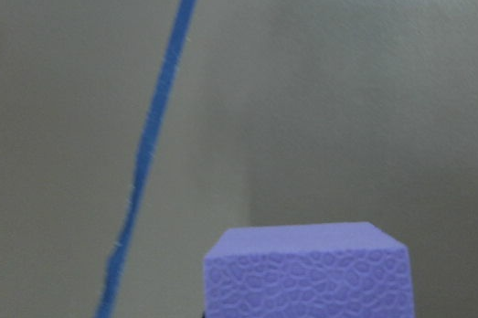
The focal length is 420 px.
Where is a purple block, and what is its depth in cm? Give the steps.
Location: (257, 287)
Endpoints: (204, 271), (409, 271)
Size in pixels = 409 − 204 = 205 px
Actual size ≈ 6.2 cm
Depth = focal length × actual size / size in pixels = 420 × 6.2 / 205 = 12.7 cm
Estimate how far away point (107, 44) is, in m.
0.273
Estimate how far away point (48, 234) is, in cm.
25.1
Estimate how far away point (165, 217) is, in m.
0.243
